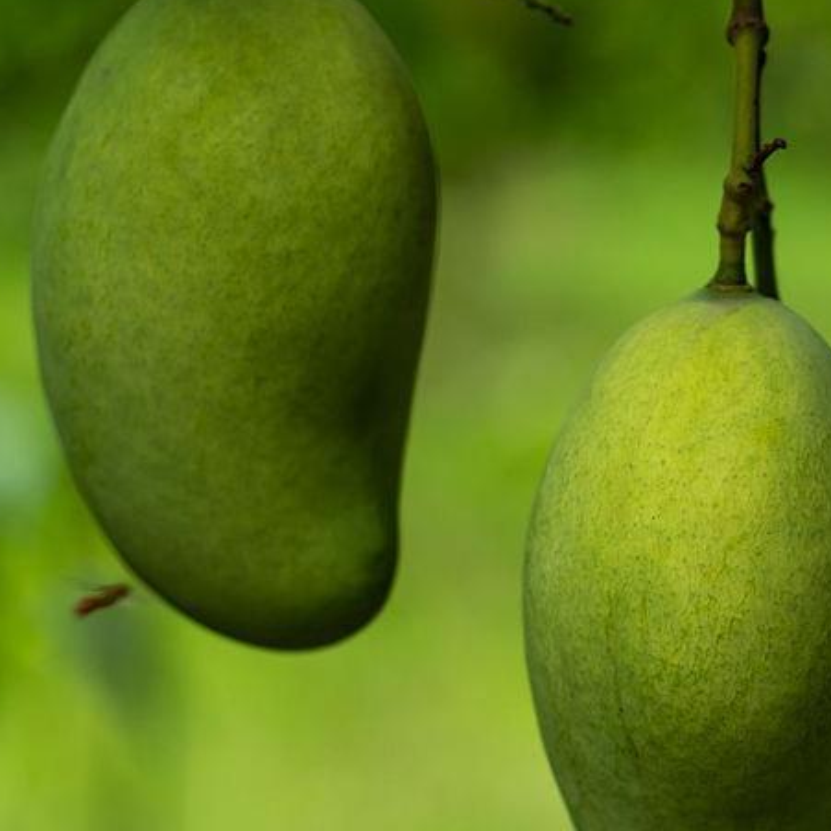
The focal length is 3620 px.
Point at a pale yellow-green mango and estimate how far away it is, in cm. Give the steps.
Pixel: (717, 586)
Edges: (712, 290), (726, 830)
Span in the image = √((726 - 712)² + (830 - 290)²) = 540 px
Actual span ≈ 9.1 cm
Depth = focal length × actual span / span in the image = 3620 × 9.1 / 540 = 61.0 cm
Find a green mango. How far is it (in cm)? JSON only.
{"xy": [240, 293], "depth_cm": 64.6}
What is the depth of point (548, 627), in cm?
62.1
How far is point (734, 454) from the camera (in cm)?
61.0
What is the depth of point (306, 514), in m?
0.67
